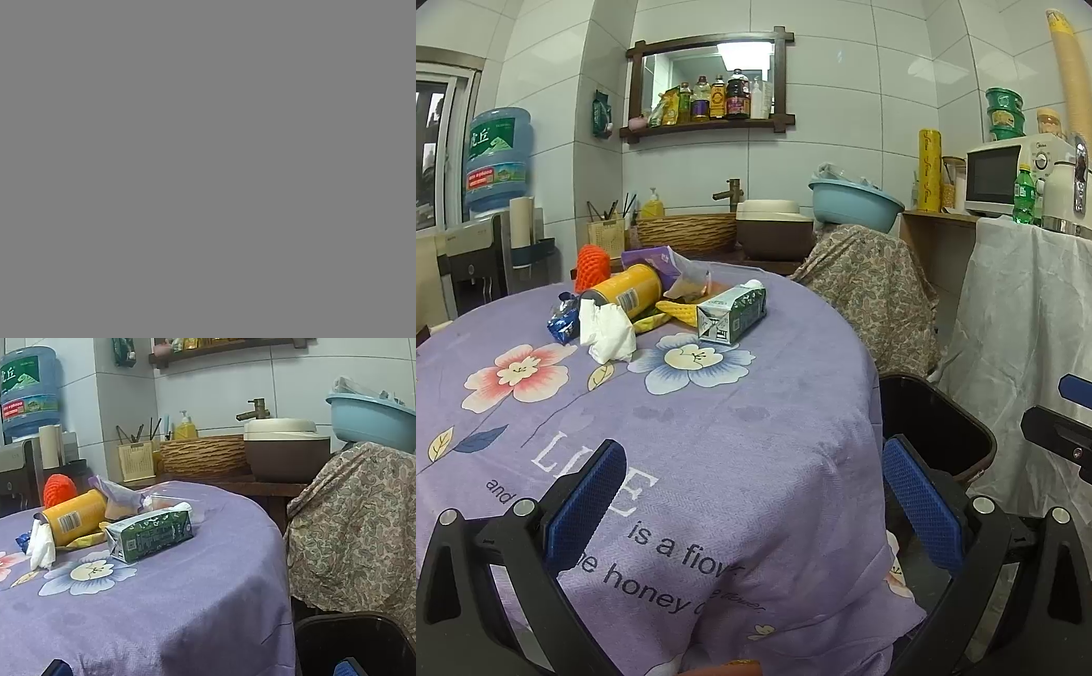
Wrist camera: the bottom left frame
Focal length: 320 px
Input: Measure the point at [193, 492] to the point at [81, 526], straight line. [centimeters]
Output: about 27.8 cm
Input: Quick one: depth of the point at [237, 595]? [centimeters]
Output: about 32.0 cm
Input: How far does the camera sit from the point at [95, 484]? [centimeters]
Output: about 52.2 cm
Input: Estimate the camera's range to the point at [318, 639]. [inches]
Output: about 20.3 in
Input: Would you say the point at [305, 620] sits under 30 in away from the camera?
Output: yes
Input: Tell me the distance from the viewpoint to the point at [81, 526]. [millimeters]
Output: about 498 mm
